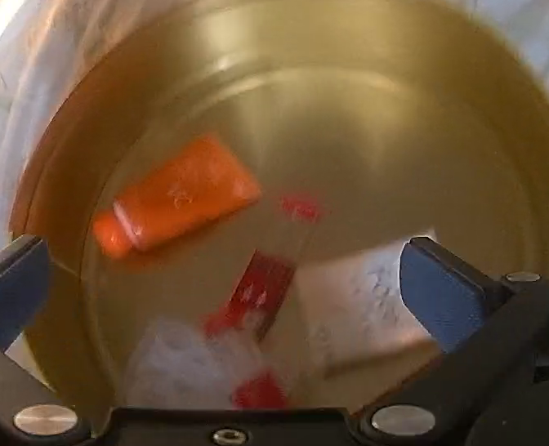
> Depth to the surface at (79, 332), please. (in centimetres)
31.3 cm
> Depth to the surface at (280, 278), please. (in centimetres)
32.4 cm
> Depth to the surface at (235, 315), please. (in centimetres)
32.0 cm
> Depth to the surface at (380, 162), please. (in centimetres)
35.6 cm
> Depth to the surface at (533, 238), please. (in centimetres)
30.6 cm
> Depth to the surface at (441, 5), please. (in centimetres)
29.2 cm
